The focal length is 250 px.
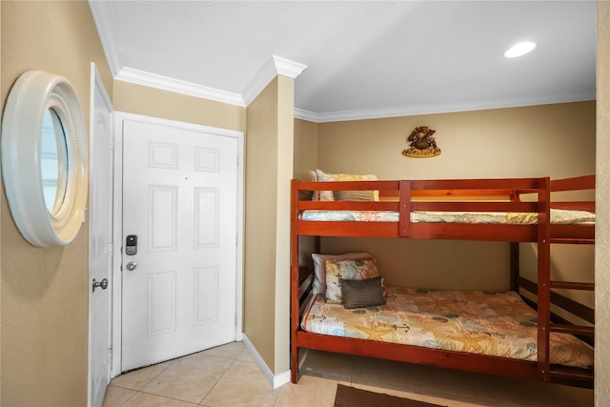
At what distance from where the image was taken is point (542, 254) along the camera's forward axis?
152 centimetres

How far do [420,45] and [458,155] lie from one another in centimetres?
145

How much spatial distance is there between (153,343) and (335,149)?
8.64 feet

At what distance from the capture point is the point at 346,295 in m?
2.16

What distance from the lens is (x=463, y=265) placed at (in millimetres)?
2635

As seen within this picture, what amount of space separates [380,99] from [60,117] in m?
2.51

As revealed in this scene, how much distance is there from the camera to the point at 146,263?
80.2 inches

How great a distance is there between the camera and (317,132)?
3.04 meters

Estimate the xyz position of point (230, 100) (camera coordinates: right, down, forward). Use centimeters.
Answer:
(-72, -99, 237)

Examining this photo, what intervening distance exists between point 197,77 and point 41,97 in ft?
5.35

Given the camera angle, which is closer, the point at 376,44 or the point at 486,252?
the point at 376,44

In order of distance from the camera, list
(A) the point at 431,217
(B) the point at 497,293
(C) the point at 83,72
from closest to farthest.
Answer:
(C) the point at 83,72, (A) the point at 431,217, (B) the point at 497,293

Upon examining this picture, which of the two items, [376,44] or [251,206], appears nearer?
[376,44]

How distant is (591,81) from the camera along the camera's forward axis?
2.16 metres

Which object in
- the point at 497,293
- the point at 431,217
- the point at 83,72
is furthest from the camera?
the point at 497,293

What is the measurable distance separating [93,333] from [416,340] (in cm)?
204

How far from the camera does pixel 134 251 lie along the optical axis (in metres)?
1.98

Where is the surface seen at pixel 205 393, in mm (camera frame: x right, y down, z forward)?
(-717, 1366, 1769)

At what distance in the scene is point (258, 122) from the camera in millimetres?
2188

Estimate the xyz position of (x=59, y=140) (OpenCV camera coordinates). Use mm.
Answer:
(-876, -224, 876)

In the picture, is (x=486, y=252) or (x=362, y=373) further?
(x=486, y=252)

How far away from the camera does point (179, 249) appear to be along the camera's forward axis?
2170mm

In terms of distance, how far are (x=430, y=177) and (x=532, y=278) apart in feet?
4.60
